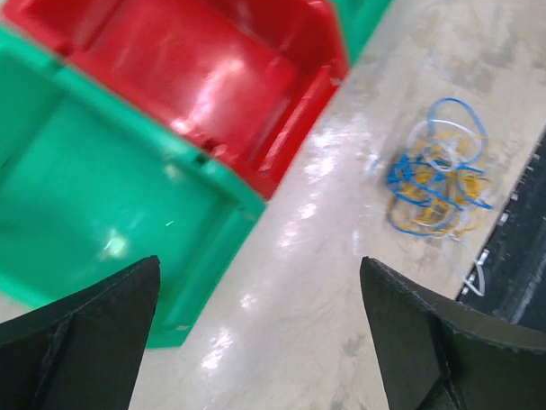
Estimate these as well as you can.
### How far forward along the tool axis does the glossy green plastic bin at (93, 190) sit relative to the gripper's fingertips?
0.101 m

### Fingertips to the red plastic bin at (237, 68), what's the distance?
0.187 m

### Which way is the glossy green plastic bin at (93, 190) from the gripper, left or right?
Left

